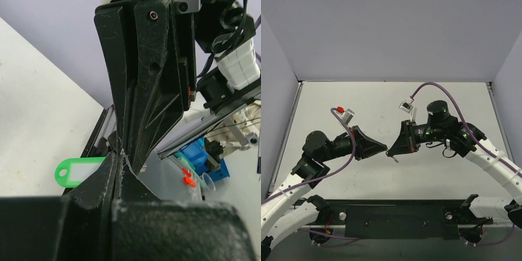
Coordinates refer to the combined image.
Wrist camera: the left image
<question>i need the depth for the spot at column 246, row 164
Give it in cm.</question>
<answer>Approximately 274.7cm.</answer>
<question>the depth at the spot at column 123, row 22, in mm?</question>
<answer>Somewhere near 151mm.</answer>
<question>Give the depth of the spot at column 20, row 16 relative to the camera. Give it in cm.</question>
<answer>Depth: 69.5cm.</answer>
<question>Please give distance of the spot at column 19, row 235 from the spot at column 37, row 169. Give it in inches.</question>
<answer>19.1in or so.</answer>
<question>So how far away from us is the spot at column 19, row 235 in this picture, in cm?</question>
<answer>I'd estimate 3.0cm.</answer>
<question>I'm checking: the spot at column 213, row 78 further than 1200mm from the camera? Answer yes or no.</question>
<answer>no</answer>
